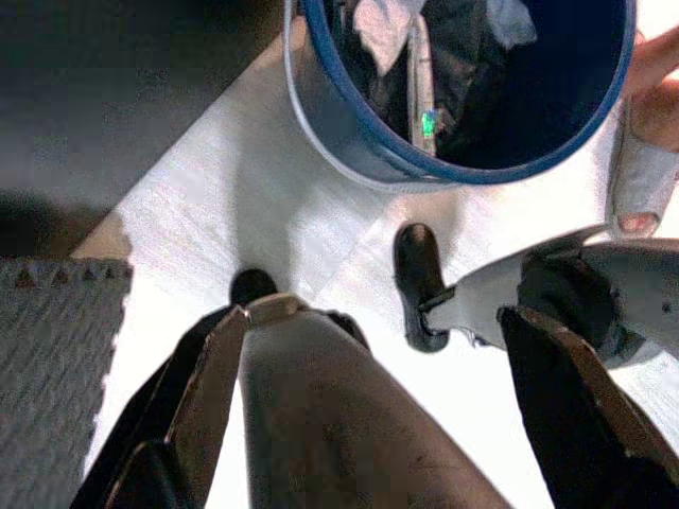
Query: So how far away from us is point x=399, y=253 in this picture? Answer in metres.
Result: 0.632 m
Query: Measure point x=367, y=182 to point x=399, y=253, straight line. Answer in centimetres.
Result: 18.7 cm
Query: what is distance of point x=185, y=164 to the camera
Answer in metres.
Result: 0.565 m
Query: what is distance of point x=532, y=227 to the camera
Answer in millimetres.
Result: 692 mm
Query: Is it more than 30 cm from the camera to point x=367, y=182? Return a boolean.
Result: True
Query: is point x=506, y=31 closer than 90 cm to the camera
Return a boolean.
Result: True
